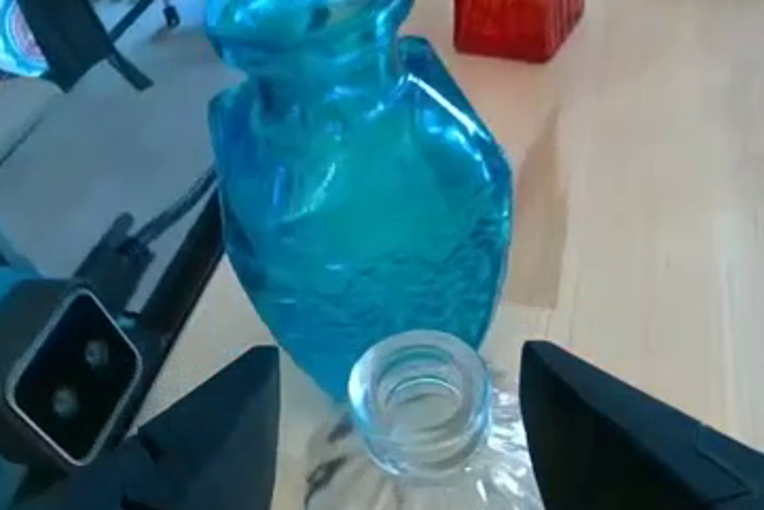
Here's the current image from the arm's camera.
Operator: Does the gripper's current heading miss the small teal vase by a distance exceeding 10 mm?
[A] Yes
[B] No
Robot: [A]
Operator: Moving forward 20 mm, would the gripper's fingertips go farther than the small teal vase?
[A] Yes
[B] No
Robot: [B]
